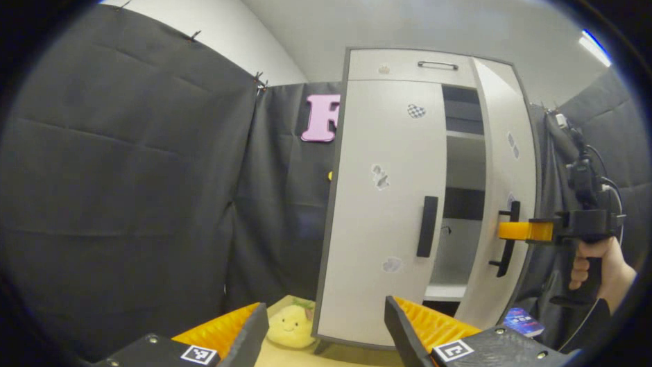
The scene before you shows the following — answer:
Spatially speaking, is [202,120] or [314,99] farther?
[314,99]

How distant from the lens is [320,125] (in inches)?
45.20

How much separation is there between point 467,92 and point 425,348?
67.4 centimetres

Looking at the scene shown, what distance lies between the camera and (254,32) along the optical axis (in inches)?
63.48

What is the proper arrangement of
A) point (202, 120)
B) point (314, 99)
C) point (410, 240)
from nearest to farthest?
point (410, 240)
point (202, 120)
point (314, 99)

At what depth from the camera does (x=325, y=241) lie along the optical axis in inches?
21.29

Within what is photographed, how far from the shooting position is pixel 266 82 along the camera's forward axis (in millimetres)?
1344

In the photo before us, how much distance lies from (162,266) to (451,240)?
120.2 cm

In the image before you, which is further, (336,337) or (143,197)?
(143,197)

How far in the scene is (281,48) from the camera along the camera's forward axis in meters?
2.055

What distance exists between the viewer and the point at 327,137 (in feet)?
3.694

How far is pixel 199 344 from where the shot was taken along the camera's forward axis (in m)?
0.068

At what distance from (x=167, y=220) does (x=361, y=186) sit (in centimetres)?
81.9

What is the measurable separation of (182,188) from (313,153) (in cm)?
66.6

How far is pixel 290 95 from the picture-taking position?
48.26 inches

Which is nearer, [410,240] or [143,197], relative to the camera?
[410,240]

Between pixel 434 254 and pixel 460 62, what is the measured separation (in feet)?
2.022

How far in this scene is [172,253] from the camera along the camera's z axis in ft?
2.501

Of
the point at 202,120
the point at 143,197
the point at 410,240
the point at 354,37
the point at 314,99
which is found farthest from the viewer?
the point at 354,37

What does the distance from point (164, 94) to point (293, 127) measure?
720 millimetres

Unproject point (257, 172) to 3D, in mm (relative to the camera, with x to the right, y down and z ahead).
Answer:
(-364, -70, 1144)

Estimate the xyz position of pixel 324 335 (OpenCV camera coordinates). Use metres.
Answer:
(-0.001, 0.504, 0.508)

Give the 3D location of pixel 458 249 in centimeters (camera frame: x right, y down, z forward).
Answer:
(50.6, 27.7, 70.3)
